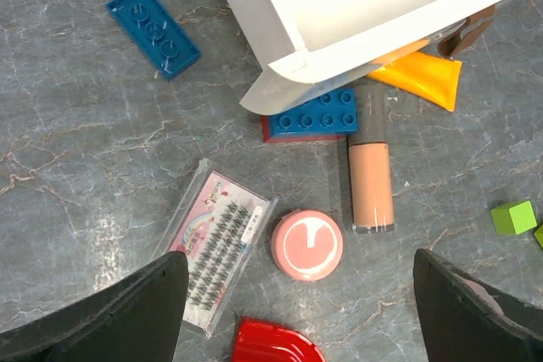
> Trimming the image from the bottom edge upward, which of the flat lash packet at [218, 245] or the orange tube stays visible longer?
the orange tube
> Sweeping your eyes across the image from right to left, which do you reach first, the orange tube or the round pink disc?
the orange tube
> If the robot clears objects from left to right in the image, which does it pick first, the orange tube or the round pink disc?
the round pink disc
